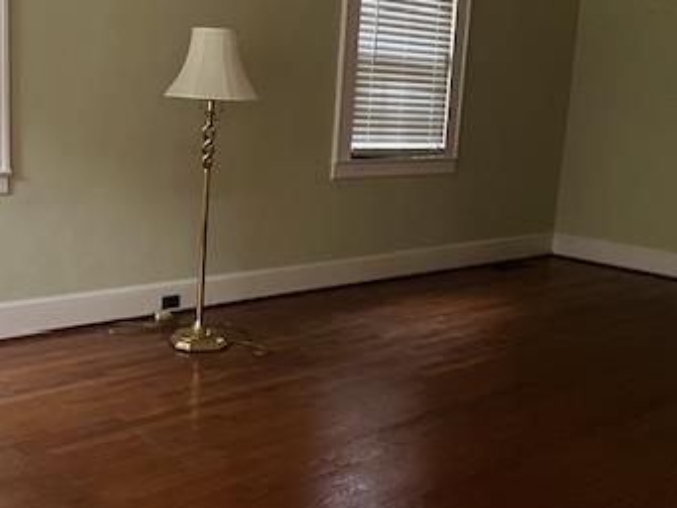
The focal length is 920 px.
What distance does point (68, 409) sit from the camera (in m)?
3.37

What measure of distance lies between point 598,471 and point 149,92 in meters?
2.65

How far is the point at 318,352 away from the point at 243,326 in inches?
20.4

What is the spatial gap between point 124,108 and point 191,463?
201cm

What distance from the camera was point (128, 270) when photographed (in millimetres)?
4546

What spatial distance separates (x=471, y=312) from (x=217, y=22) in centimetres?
213

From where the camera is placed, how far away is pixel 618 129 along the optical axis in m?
6.84

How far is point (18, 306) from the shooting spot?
164 inches

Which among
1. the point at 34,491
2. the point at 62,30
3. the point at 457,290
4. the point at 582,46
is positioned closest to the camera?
the point at 34,491

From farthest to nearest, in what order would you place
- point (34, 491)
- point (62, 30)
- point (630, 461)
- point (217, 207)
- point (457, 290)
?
1. point (457, 290)
2. point (217, 207)
3. point (62, 30)
4. point (630, 461)
5. point (34, 491)

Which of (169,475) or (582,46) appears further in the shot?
(582,46)

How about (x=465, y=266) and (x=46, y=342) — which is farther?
(x=465, y=266)

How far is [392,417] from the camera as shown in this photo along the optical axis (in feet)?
11.7

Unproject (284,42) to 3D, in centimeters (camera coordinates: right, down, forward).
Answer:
(-29, -115, 499)

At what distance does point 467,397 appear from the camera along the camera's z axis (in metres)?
3.85

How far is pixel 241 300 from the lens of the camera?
5.08m

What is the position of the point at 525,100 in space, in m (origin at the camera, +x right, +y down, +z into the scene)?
(1.31, -1.09, 6.67)

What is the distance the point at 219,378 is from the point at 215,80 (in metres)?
1.27

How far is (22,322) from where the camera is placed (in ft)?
13.7

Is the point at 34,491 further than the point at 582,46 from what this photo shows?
No

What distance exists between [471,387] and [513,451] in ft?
2.21

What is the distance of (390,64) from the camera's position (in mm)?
5620

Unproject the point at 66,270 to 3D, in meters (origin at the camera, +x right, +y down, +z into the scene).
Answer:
(-1.29, 0.08, 4.30)
